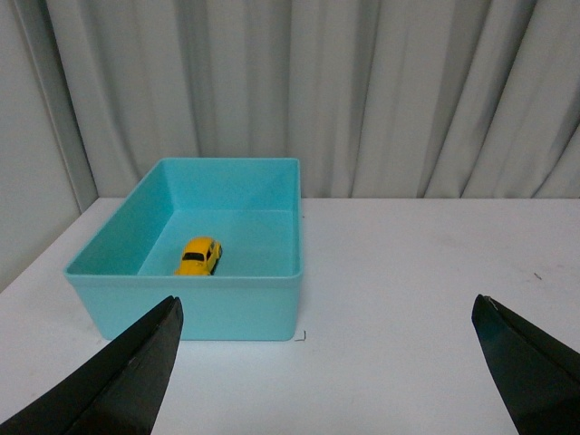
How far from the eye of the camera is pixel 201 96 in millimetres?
592

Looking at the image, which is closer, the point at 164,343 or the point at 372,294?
the point at 164,343

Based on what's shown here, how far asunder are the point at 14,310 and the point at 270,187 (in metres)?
0.394

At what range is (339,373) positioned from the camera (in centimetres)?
37.4

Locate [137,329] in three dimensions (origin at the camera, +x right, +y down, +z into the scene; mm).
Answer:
(-35, 24, 82)

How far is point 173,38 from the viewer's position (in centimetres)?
53.4

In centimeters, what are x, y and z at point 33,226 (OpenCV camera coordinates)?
(-38.7, 0.5, 54.1)

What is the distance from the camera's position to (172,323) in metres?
0.094

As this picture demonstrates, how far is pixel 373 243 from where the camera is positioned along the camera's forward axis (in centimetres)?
59.4

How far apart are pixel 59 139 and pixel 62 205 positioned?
0.109 metres

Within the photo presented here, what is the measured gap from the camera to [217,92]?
58.2cm

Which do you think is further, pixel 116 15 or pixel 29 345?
pixel 116 15

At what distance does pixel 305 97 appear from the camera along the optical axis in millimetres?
584

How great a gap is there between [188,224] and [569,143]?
68.6 centimetres

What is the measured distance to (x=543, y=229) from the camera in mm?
647

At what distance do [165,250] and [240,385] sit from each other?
10.36 inches

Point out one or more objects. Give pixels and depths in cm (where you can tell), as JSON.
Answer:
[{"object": "turquoise bin", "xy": [227, 309]}, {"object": "white bench", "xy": [426, 300], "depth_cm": 47.0}, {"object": "yellow beetle toy", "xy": [200, 256], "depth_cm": 46.8}, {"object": "curtain", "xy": [362, 91], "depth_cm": 58.7}]

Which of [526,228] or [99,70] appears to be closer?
[99,70]
